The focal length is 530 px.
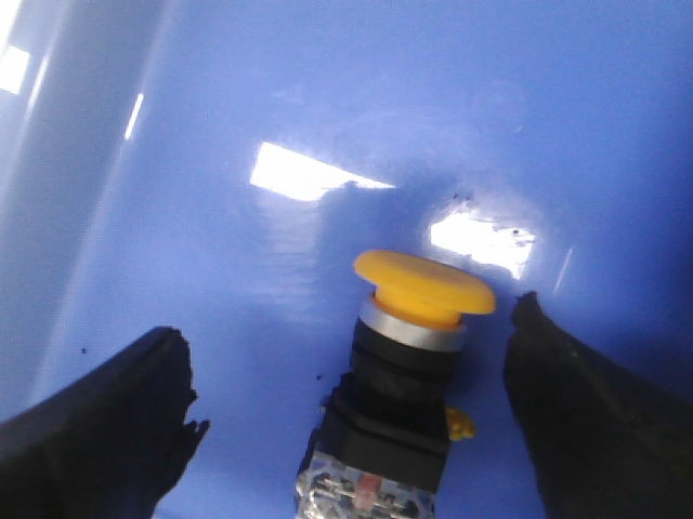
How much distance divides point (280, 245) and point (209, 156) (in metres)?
0.037

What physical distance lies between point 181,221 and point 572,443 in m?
0.128

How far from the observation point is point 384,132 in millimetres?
165

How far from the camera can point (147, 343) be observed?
98 mm

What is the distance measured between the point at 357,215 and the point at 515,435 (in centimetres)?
8.3

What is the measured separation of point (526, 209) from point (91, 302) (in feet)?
0.463

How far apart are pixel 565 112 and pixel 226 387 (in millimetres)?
135

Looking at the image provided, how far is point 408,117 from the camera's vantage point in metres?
0.164

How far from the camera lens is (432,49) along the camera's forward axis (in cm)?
16.3

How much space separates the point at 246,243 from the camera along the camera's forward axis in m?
0.169

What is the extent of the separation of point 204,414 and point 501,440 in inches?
3.71

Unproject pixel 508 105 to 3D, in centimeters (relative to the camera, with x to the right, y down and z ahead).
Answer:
(4.9, -4.0, 16.2)

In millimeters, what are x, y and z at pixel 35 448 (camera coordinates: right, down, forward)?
(-38, 26, 65)

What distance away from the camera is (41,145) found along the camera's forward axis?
0.151m

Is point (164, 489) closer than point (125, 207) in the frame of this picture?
Yes

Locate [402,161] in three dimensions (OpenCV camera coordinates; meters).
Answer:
(0.017, -0.023, 0.165)

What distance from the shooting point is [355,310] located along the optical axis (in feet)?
0.549

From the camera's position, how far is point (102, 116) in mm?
163

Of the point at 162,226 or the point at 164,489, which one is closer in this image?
the point at 164,489

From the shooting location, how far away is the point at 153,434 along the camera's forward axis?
0.311 feet
